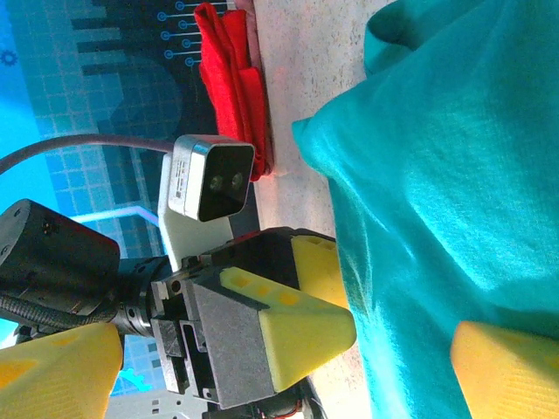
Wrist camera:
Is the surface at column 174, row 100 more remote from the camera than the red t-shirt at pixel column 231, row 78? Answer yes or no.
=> Yes
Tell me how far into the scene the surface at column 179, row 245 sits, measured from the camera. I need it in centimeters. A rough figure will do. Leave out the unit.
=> 19
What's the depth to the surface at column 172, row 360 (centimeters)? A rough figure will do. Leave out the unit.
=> 17
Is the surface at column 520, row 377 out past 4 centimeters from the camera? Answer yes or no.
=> Yes
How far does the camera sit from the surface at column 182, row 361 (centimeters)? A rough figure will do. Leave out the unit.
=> 17
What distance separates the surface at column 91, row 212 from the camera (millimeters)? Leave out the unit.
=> 720
